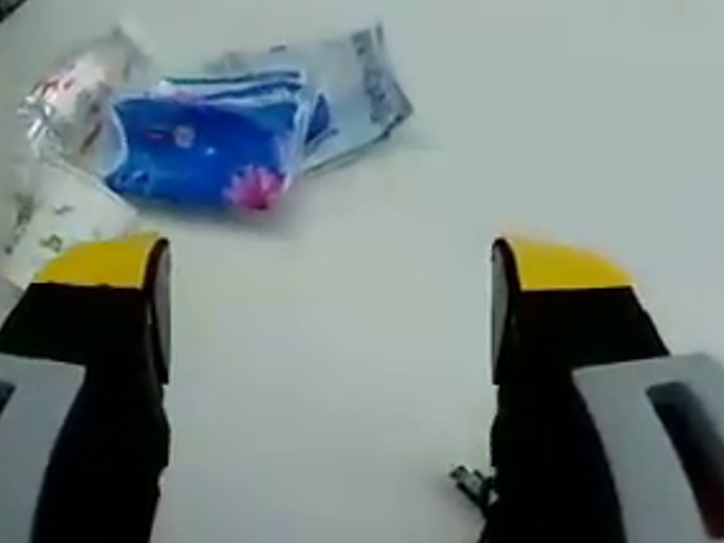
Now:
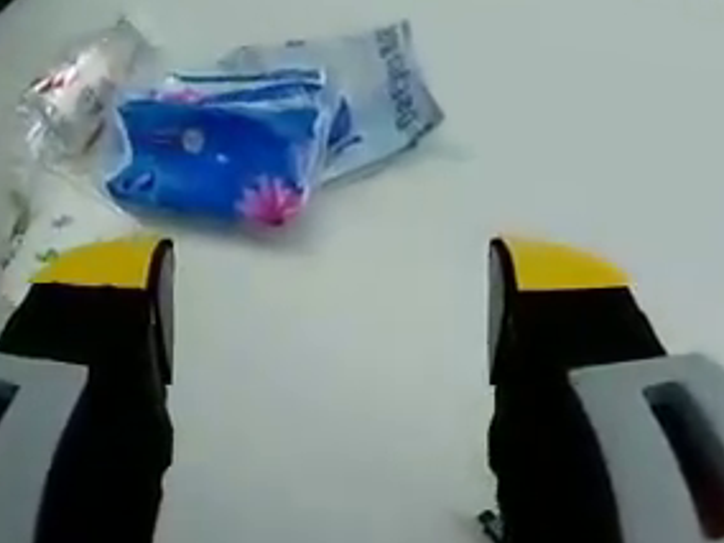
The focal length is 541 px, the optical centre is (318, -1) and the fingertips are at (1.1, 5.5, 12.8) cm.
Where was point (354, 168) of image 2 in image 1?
[332, 157]
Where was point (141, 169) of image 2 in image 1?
[136, 165]
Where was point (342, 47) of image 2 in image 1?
[322, 50]
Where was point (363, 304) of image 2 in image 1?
[345, 282]
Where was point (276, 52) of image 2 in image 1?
[260, 56]
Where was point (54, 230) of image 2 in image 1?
[57, 218]
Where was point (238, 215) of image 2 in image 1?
[226, 201]
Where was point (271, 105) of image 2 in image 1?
[255, 101]
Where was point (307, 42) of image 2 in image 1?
[289, 46]
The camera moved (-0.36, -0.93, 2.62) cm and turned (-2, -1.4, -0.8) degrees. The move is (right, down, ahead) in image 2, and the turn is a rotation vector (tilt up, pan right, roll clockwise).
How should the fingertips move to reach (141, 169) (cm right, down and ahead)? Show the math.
Match in image 1: (136, 165)
Lens distortion: significant, but it mostly cancels in the depth
Corrected for the turn = (136, 165) rotated by (2, 1.4, 0.8) degrees = (150, 141)
Shift in y = 141 - 169 = -28 px
Pixels from centre = 141 - (-1) = 142 px
Depth = (focal length × move down - pixels from centre × move ahead) / shift = (541 × (-0.93) - 142 × 2.62) / (-28) = (-503.13 - 372.04) / (-28) = -875.17 / (-28) = 31.3 cm
Right of the camera ≈ -11.0 cm
Down from the camera ≈ 10.6 cm
From the fingertips = (right, down, depth) - fingertips = (-11.0, 10.6, 31.3) - (1.1, 5.5, 12.8) = (-12.1, 5.1, 18.5) cm
Between the fingers? no
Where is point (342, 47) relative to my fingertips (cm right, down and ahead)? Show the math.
Match in image 1: (322, 50)
Lens distortion: small
Corrected for the turn = (322, 50) rotated by (2, 1.4, 0.8) degrees = (335, 31)
Shift in y = 31 - 47 = -16 px
Pixels from centre = 31 - (-1) = 32 px
Depth = (focal length × move down - pixels from centre × move ahead) / shift = (541 × (-0.93) - 32 × 2.62) / (-16) = (-503.13 - 83.84) / (-16) = -586.97 / (-16) = 36.7 cm
Right of the camera = (x - centre x) × depth / focal length = (342 - 318) × 36.7 / 541 = 1.6 cm
Down from the camera = (y - centre y) × depth / focal length = (47 - (-1)) × 36.7 / 541 = 3.3 cm
From the fingertips = (right, down, depth) - fingertips = (1.6, 3.3, 36.7) - (1.1, 5.5, 12.8) = (0.5, -2.2, 23.9) cm
Between the fingers? no
